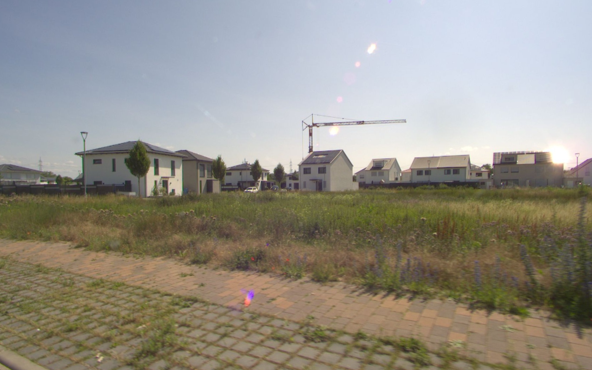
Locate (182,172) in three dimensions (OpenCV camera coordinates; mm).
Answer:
(-18298, -1940, 55329)

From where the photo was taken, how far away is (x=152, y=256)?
7.05 meters

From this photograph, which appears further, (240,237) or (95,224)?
(95,224)

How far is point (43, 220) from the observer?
10607mm

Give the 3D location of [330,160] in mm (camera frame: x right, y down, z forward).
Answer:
(7283, -5050, 73942)

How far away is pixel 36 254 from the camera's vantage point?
7563 mm

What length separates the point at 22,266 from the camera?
6.46m

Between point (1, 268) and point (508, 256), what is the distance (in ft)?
30.0

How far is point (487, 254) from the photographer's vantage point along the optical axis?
221 inches

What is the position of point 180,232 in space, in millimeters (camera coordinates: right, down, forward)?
(-3085, 1227, 9182)

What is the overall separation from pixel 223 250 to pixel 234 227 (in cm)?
198

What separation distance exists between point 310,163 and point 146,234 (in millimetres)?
67746

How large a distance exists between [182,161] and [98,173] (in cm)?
1196

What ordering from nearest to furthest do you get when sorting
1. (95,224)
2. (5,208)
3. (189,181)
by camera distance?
(95,224)
(5,208)
(189,181)

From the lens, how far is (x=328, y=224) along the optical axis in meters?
12.9

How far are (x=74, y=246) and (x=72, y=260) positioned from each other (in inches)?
76.3

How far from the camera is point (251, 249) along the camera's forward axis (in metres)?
6.40

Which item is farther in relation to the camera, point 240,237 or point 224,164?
point 224,164

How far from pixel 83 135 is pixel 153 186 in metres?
23.3

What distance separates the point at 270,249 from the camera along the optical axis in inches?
248

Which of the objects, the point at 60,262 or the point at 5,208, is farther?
the point at 5,208

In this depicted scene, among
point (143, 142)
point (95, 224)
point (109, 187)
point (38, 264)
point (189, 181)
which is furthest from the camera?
point (189, 181)

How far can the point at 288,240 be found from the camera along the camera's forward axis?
25.5 ft
